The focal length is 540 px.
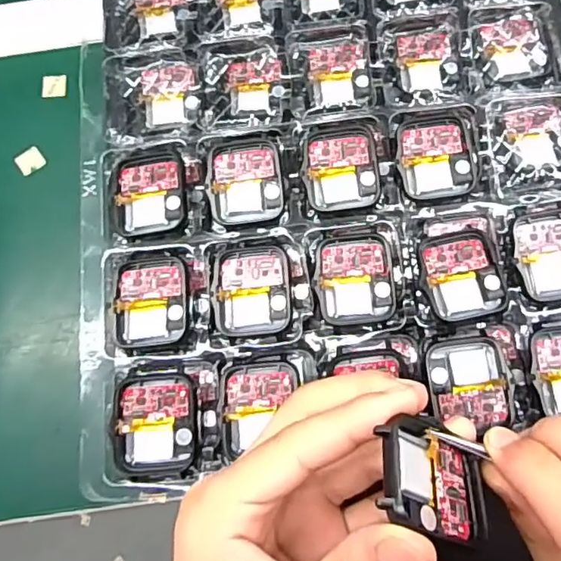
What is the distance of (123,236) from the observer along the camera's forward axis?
0.940 ft

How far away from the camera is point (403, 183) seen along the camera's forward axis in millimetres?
261

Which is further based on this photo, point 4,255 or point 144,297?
point 4,255

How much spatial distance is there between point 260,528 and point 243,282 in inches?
4.35

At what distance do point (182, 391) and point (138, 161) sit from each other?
0.119 m

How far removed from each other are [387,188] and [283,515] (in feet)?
0.508

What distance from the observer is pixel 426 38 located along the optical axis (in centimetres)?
28.0

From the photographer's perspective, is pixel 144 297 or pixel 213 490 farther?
pixel 144 297

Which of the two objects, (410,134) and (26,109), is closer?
(410,134)

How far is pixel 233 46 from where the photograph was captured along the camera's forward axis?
0.296 m

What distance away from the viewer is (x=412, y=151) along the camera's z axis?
0.262 m

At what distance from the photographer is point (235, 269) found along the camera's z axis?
274mm

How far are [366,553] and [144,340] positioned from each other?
0.149 metres

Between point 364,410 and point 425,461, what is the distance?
0.089ft

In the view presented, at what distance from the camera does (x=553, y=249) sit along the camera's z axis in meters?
0.248

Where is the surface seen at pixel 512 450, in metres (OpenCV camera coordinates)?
(0.082, 0.059, 0.188)

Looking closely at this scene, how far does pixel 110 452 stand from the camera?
0.889 ft

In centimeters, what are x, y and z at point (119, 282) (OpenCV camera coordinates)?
(-7.8, -0.1, 28.1)

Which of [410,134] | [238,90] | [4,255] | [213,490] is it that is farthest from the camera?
[4,255]

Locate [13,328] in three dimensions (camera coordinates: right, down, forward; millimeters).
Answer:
(-164, 27, 368)

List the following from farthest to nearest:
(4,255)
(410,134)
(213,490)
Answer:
1. (4,255)
2. (410,134)
3. (213,490)

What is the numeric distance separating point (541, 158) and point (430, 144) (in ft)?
0.200

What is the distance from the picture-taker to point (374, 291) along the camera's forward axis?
0.259 m
